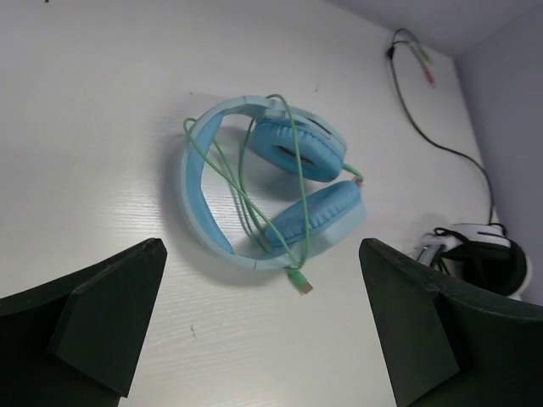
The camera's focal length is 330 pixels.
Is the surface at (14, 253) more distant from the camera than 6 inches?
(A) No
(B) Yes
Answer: (B)
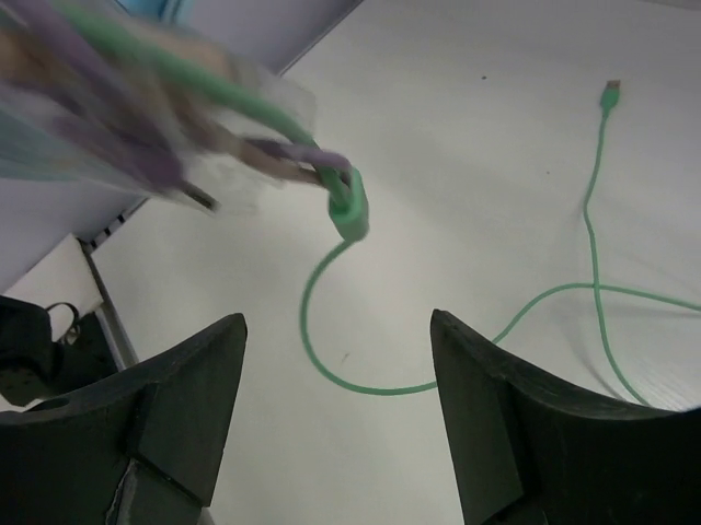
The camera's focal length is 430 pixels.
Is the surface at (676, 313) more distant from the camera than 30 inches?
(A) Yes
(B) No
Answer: (B)
